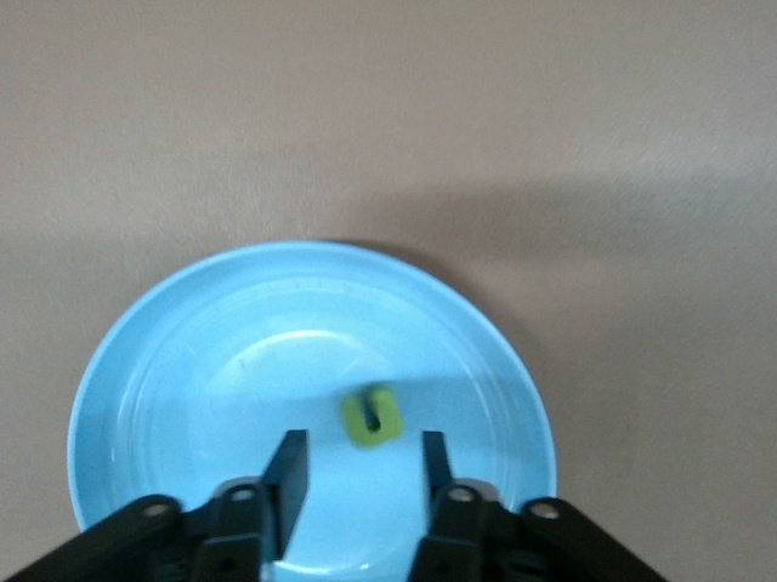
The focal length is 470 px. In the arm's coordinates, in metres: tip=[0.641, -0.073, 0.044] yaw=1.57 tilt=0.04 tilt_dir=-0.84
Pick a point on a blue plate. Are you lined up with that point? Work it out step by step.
Blue plate: at (247, 348)
Spot straight below the gripper: (371, 431)
Gap right in the picture ≈ -0.053 m
Gap up in the picture ≈ 0.036 m
Picture right, in the arm's axes = (cos(yaw), sin(yaw)) = (cos(1.57), sin(1.57)) = (0.001, 1.000)
Picture up, in the arm's axes = (-sin(yaw), cos(yaw)) = (-1.000, 0.001)
Move = gap right × picture right + gap up × picture up = -0.053 × (0.001, 1.000) + 0.036 × (-1.000, 0.001) = (-0.036, -0.053) m
New position = tip + move = (0.641, -0.073) + (-0.036, -0.053) = (0.605, -0.126) m
Length of the move = √((-0.036)² + (-0.053)²) = 0.064 m
Lined up (within 0.02 m)? 0.064 ≥ 0.02, so no
